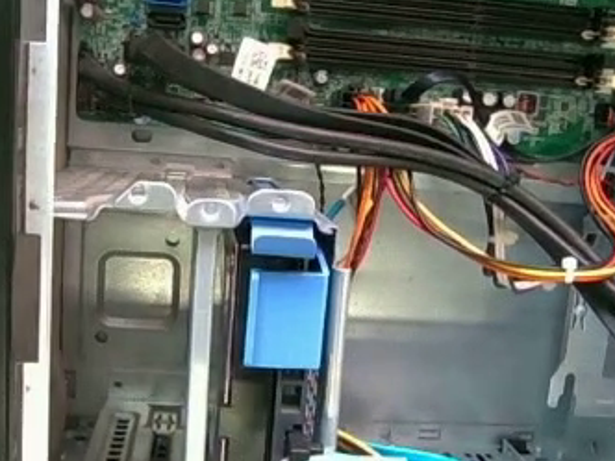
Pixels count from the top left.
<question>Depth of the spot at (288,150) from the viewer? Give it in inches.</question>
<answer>10.0 in.</answer>
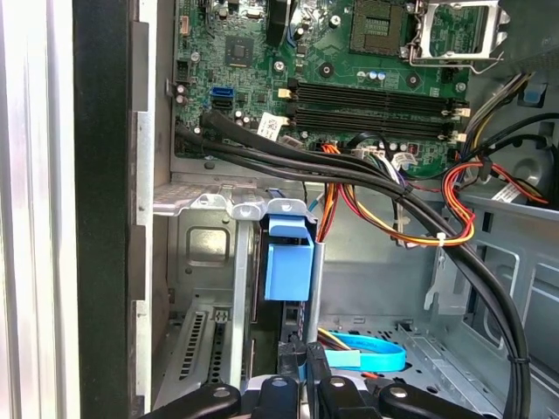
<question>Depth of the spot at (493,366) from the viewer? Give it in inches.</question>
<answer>9.9 in.</answer>
